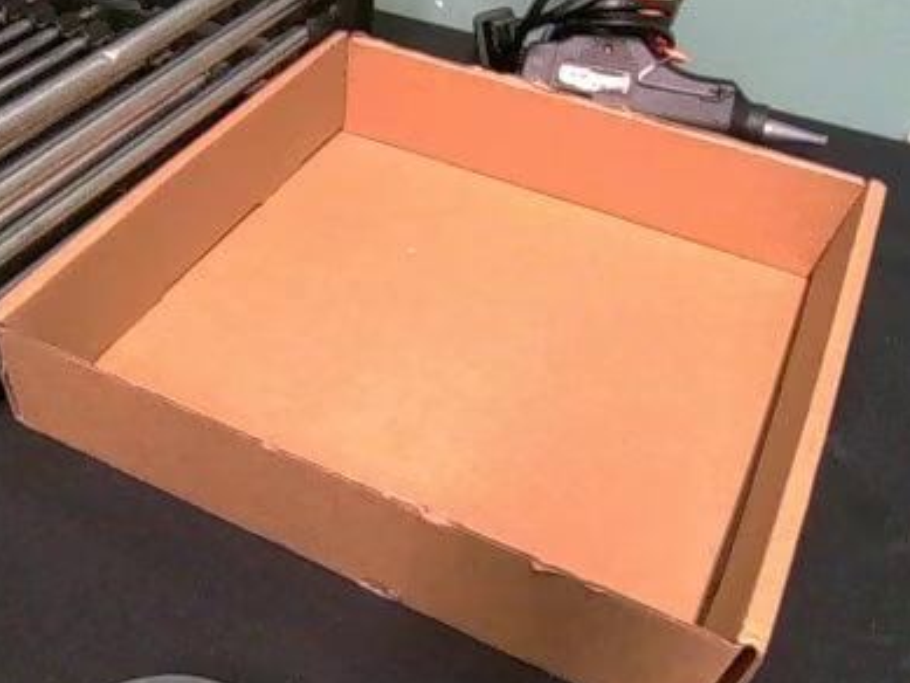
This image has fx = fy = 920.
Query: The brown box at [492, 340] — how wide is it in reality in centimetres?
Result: 20.1 centimetres
